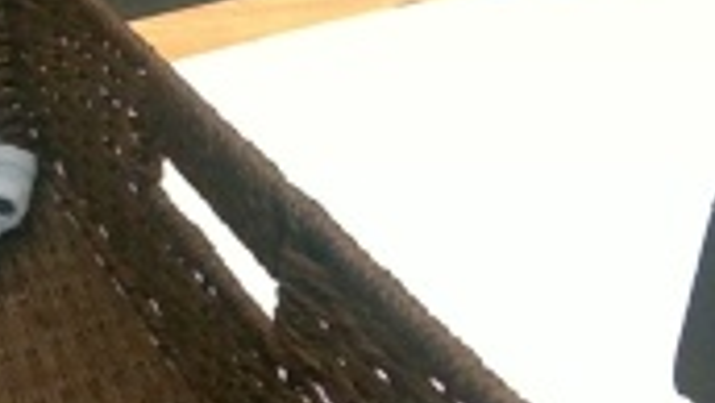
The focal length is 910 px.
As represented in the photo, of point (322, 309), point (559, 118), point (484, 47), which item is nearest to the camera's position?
point (322, 309)

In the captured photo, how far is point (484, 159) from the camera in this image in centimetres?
47.2

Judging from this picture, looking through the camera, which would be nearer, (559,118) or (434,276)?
(434,276)

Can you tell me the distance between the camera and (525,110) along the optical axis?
1.694 ft

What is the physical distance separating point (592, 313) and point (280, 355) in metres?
0.179

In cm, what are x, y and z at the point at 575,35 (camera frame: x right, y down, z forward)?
(12.9, -10.3, 59.7)

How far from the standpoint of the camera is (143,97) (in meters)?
0.288

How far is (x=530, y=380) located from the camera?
0.357 m

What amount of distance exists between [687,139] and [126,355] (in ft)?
1.053

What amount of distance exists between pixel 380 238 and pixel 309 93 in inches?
4.98

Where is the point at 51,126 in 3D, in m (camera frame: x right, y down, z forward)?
(-0.138, -0.034, 0.391)

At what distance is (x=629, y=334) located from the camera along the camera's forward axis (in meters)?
0.386

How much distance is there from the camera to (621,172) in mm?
477

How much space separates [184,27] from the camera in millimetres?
601

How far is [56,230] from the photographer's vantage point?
379 mm

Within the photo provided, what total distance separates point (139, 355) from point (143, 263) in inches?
1.35

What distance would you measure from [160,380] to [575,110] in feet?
0.963

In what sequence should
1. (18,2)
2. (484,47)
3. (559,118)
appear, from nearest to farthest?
(18,2) < (559,118) < (484,47)

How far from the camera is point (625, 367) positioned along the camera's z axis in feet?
1.214

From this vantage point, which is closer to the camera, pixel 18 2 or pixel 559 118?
pixel 18 2

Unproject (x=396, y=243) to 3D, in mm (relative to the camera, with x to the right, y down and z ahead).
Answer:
(15, 18, 411)

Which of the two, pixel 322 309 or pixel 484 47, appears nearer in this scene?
pixel 322 309

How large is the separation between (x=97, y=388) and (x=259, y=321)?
90mm
